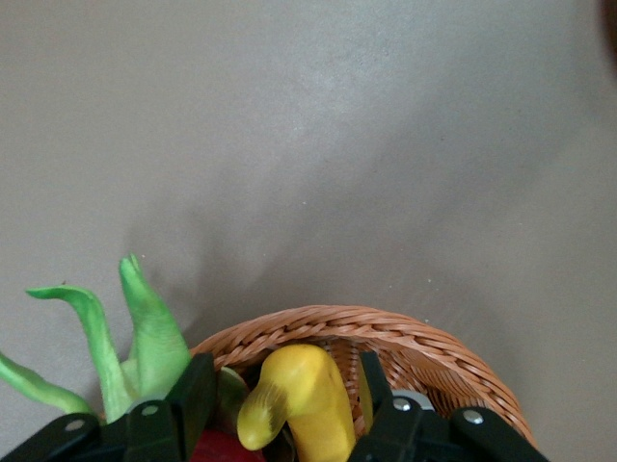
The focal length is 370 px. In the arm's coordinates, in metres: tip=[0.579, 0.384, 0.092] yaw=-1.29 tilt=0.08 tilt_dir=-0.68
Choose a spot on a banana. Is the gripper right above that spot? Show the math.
Banana: pixel (301, 390)
Spot straight below the gripper: (286, 357)
Gap right in the image ≈ 0.007 m
Gap up in the image ≈ -0.013 m
Image right, in the arm's axes = (cos(yaw), sin(yaw)) = (cos(-1.29), sin(-1.29)) = (0.277, -0.961)
Image up, in the arm's axes = (-sin(yaw), cos(yaw)) = (0.961, 0.277)
Move = gap right · image right + gap up · image up = 0.007 · (0.277, -0.961) + (-0.013) · (0.961, 0.277) = (-0.011, -0.010) m
Goal = tip + move = (0.579, 0.384) + (-0.011, -0.010) = (0.568, 0.374) m
Length of the move = √((-0.011)² + (-0.010)²) = 0.015 m
Lined up (within 0.02 m)? 0.015 < 0.02, so yes
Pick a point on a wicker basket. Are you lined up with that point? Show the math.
Wicker basket: pixel (422, 360)
Spot straight below the gripper: (286, 357)
Gap right in the image ≈ 0.079 m
Gap up in the image ≈ -0.019 m
Image right, in the arm's axes = (cos(yaw), sin(yaw)) = (cos(-1.29), sin(-1.29)) = (0.277, -0.961)
Image up, in the arm's axes = (-sin(yaw), cos(yaw)) = (0.961, 0.277)
Move = gap right · image right + gap up · image up = 0.079 · (0.277, -0.961) + (-0.019) · (0.961, 0.277) = (0.004, -0.081) m
Goal = tip + move = (0.579, 0.384) + (0.004, -0.081) = (0.583, 0.303) m
Length of the move = √(0.004² + (-0.081)²) = 0.081 m
Lined up (within 0.02 m)? 0.081 ≥ 0.02, so no
